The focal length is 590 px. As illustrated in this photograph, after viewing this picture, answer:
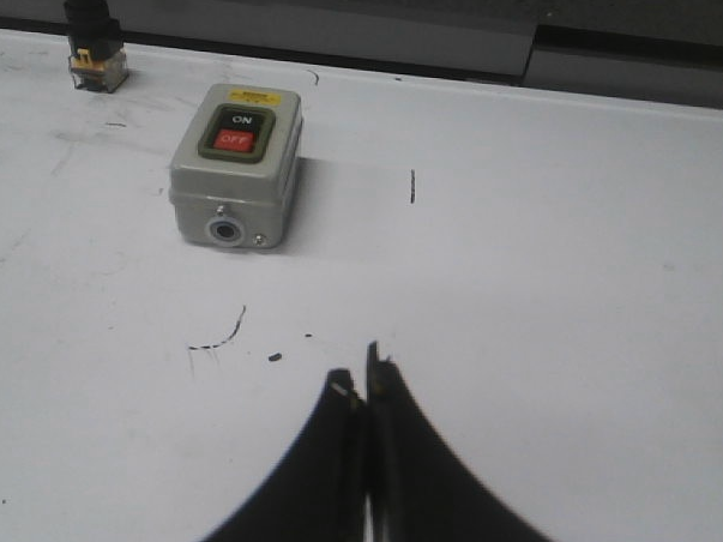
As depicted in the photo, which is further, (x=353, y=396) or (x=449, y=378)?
(x=449, y=378)

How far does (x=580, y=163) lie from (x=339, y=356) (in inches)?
9.96

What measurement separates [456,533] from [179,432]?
0.202m

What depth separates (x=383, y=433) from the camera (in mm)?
87

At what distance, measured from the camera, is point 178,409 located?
0.251 m

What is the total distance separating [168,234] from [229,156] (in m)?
0.065

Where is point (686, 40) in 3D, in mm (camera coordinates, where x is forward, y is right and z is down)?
(463, 254, -181)

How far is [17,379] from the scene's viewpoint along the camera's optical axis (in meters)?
0.254

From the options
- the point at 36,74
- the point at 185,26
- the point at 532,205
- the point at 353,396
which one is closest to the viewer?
the point at 353,396

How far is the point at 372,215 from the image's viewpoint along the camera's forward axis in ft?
1.190

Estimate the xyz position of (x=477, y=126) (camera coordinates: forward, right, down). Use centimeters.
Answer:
(45.4, 9.0, -11.1)

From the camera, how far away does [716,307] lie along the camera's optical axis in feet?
1.083

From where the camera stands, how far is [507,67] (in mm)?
507

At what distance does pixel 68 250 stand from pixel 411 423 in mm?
279

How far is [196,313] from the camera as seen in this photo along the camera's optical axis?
0.291 meters

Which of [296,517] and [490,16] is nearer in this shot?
[296,517]

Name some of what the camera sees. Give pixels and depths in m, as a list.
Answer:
- black selector switch [95,42]: 0.413 m

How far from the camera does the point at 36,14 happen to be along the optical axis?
0.498m
